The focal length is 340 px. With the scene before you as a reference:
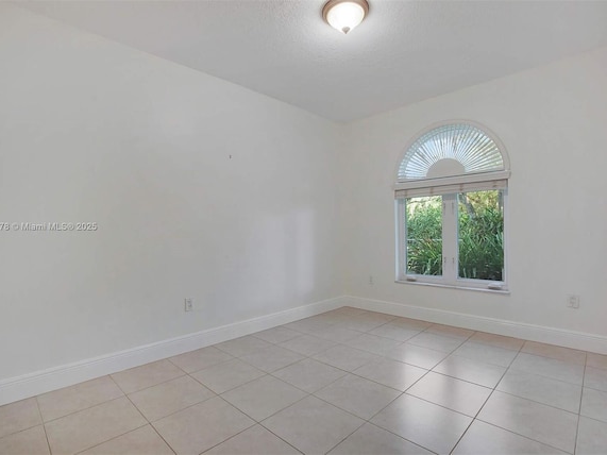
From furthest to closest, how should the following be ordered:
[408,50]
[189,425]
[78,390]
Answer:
[408,50], [78,390], [189,425]

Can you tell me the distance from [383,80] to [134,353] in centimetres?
347

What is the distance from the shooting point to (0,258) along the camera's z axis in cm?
224

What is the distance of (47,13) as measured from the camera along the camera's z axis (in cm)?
240

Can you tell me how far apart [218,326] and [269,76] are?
2552 millimetres

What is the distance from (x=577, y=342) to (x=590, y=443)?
160cm

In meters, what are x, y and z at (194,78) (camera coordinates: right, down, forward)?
(-1.05, -1.43, 3.24)

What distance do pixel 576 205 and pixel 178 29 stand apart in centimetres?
372

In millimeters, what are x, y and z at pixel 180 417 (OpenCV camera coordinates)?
(-755, 1162, 2073)

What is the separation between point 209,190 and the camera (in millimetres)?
3342

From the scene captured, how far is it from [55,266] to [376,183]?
11.7 feet

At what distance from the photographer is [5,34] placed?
2.29 metres

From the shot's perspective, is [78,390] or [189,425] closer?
[189,425]

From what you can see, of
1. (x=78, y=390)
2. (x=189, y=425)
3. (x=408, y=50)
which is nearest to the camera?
(x=189, y=425)

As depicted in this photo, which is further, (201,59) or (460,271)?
(460,271)

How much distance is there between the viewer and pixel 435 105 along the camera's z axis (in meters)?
3.96

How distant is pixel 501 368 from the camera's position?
8.83ft

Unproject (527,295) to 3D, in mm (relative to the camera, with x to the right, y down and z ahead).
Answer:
(2208, 663, 3355)

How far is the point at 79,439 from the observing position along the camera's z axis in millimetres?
1867

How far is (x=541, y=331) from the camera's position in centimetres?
326

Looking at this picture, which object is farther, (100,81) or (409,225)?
(409,225)

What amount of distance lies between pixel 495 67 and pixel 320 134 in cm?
211

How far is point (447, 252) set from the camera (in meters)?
4.00
